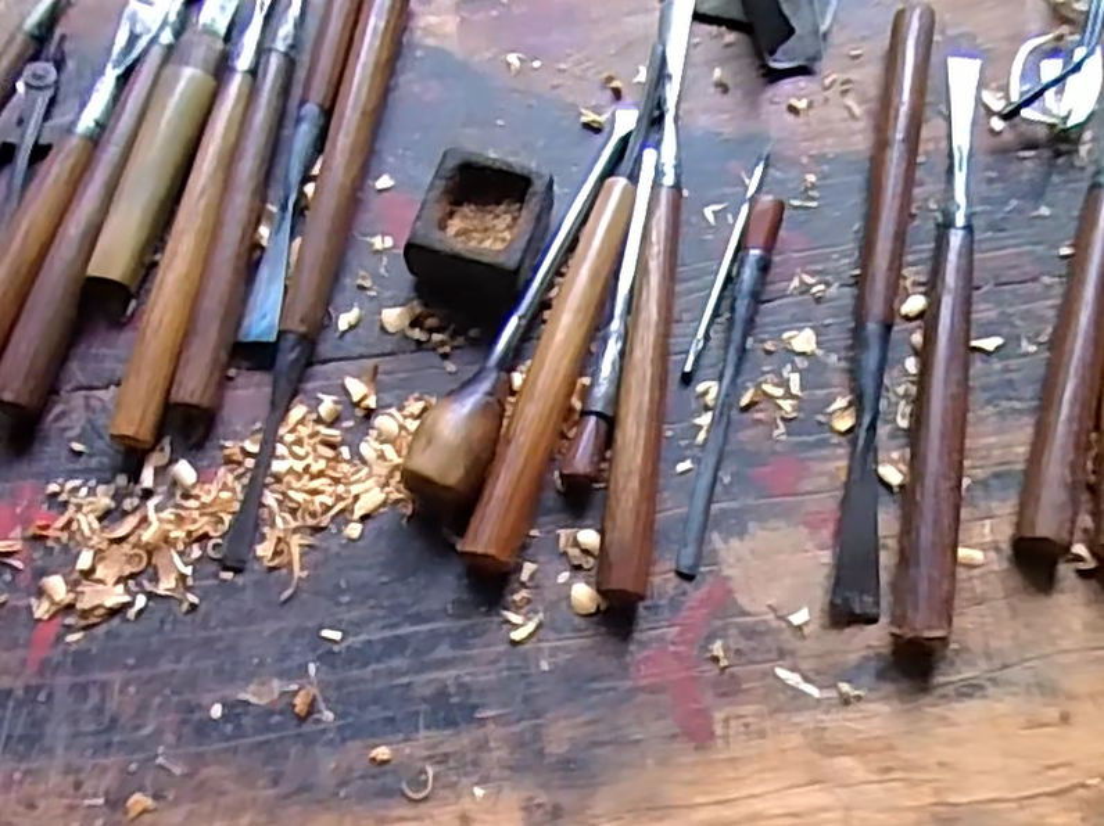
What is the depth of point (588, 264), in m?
0.346
